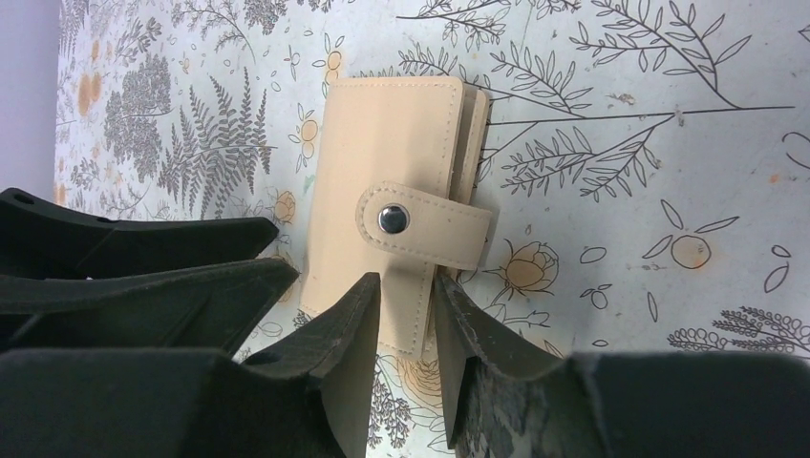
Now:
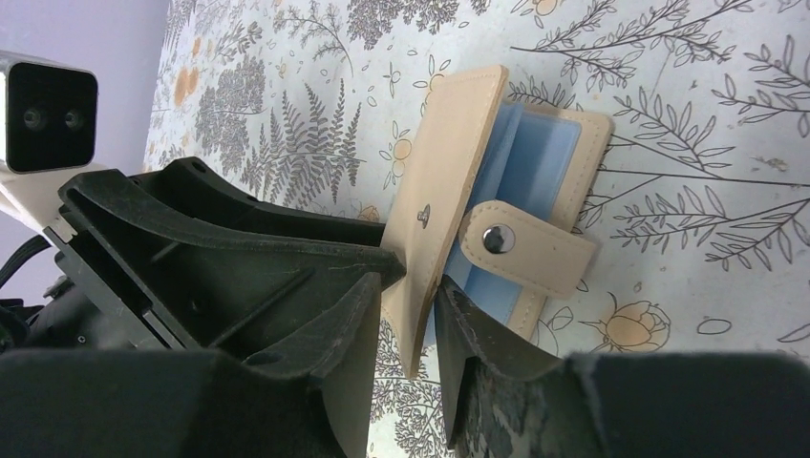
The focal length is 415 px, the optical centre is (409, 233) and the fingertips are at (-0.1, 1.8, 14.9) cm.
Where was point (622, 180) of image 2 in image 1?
[505, 132]
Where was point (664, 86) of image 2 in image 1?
[530, 38]
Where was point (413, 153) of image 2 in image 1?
[319, 133]
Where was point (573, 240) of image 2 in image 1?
[465, 210]
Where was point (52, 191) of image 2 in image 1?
out of view
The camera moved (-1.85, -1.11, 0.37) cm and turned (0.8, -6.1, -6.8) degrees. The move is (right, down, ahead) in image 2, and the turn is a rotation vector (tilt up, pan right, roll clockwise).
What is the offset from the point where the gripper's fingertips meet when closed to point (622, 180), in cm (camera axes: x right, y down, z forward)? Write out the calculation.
Same point in image 1: (505, 132)
Lens distortion: small
With the camera's turn undone = (505, 132) rotated by (-0.8, 6.1, 6.8) degrees = (564, 150)
Parallax in x = 564 − 622 = -58 px
Pixels from centre = 564 − 409 = 155 px
Depth = (focal length × move right − pixels from centre × move ahead) ÷ parallax = (415 × (-1.85) − 155 × 0.37) ÷ (-58) = (-767.75 − 57.35) ÷ (-58) = -825.1 ÷ (-58) = 14.2 cm
Right of the camera = (x − centre x) × depth ÷ focal length = (622 − 409) × 14.2 ÷ 415 = 7.3 cm
Down from the camera = (y − centre y) × depth ÷ focal length = (180 − 233) × 14.2 ÷ 415 = -1.8 cm
Offset = (right, down, depth) − fingertips = (7.3, -1.8, 14.2) − (-0.1, 1.8, 14.9) = (7.4, -3.6, -0.7) cm
Would the fingertips close on that exact spot? no
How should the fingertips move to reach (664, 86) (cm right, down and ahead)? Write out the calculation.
Same point in image 1: (530, 38)
Lens distortion: small
With the camera's turn undone = (530, 38) rotated by (-0.8, 6.1, 6.8) degrees = (602, 56)
Parallax in x = 602 − 664 = -62 px
Pixels from centre = 602 − 409 = 193 px
Depth = (focal length × move right − pixels from centre × move ahead) ÷ parallax = (415 × (-1.85) − 193 × 0.37) ÷ (-62) = (-767.75 − 71.41) ÷ (-62) = -839.16 ÷ (-62) = 13.5 cm
Right of the camera ≈ 8.4 cm
Down from the camera ≈ -4.9 cm
Offset = (right, down, depth) − fingertips = (8.4, -4.9, 13.5) − (-0.1, 1.8, 14.9) = (8.5, -6.7, -1.4) cm
Would the fingertips close on that exact spot? no
